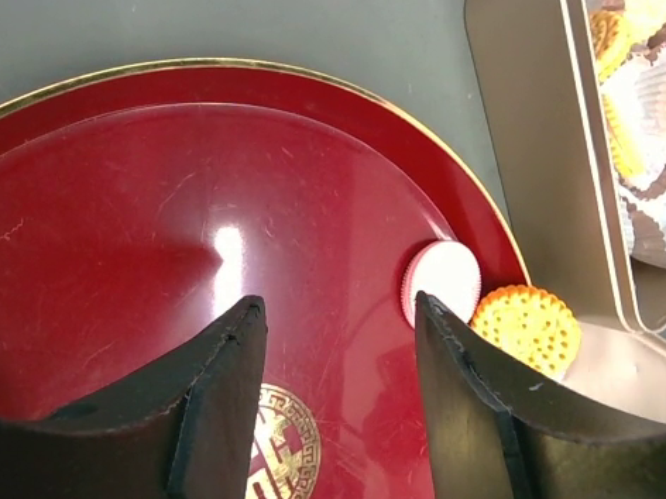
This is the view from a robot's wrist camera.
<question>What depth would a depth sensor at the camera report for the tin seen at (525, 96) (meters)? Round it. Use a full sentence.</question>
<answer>The z-distance from the camera to the tin seen at (525, 96) is 0.25 m.</answer>
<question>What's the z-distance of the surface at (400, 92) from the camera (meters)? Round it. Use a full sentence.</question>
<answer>The surface at (400, 92) lies at roughly 0.25 m from the camera.</answer>
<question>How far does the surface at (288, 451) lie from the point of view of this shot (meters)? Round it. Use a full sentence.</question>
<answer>From the viewpoint of this photo, the surface at (288, 451) is 0.23 m away.</answer>
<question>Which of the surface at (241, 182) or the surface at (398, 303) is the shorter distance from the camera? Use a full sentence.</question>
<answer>From the camera's viewpoint, the closer of the surface at (241, 182) and the surface at (398, 303) is the surface at (241, 182).</answer>
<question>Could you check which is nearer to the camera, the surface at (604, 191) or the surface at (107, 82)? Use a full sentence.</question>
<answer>In this photo, of the surface at (604, 191) and the surface at (107, 82), the one closer to the camera is the surface at (107, 82).</answer>
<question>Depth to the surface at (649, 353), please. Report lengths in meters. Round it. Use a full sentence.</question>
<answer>The distance between the lens and the surface at (649, 353) is 0.29 m.</answer>
